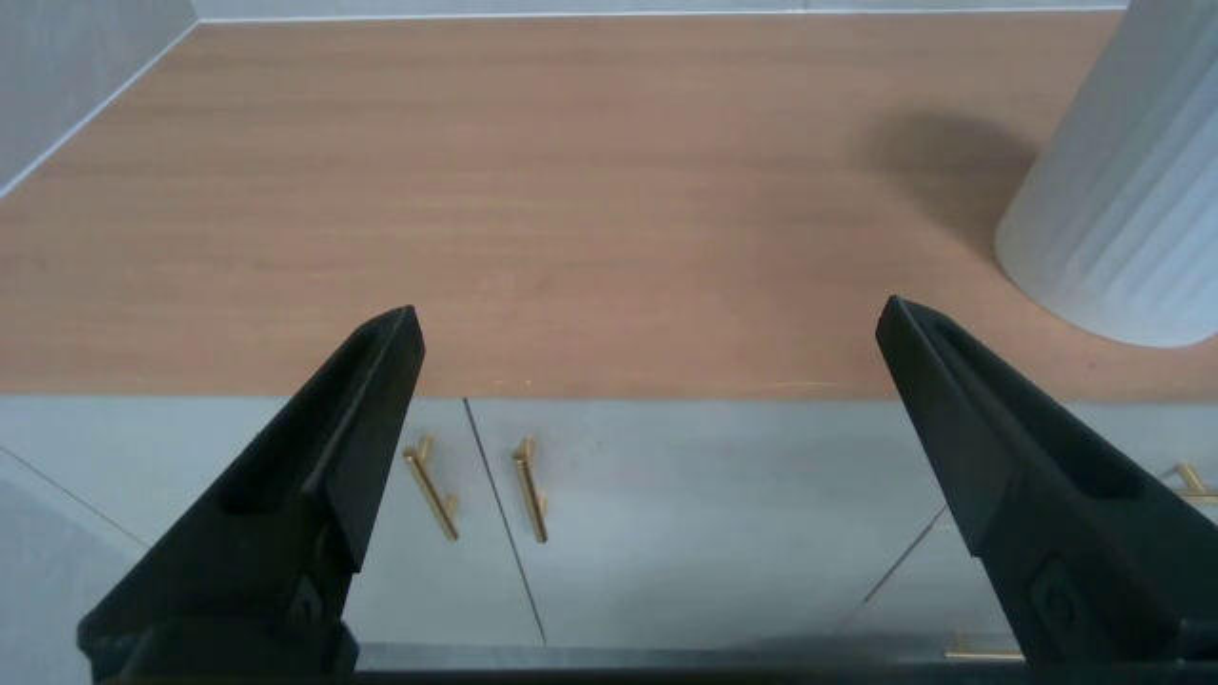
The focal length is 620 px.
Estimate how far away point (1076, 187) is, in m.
0.408
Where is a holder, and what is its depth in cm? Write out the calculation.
Location: (1123, 210)
Edges: (1105, 48), (1105, 335)
Apparent span = 335 - 48 = 287 px
Actual span ~ 18.7 cm
Distance from the camera = focal length * actual span / apparent span = 620 * 18.7 / 287 = 40.4 cm
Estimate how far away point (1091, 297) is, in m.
0.421
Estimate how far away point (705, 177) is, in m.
0.558
